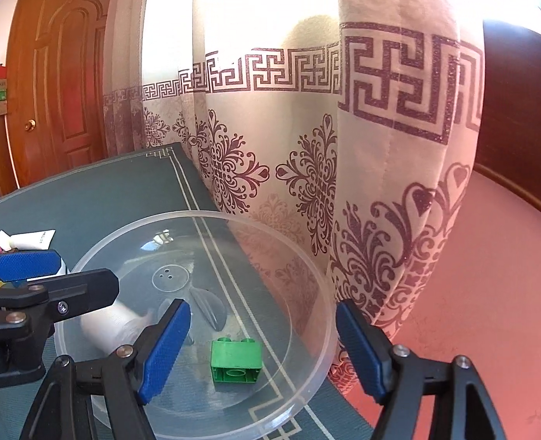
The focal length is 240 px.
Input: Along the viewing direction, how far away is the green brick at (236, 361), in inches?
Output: It's roughly 4.8 inches from the lens.
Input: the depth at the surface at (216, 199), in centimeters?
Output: Approximately 32.4 centimeters.
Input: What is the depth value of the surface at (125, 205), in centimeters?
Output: Close to 32.5 centimeters.
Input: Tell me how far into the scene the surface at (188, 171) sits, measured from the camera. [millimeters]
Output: 436 millimeters, roughly.
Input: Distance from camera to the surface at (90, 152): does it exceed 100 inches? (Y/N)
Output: N.
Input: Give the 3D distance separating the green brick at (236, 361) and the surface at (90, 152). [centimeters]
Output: It's about 150.6 centimeters.
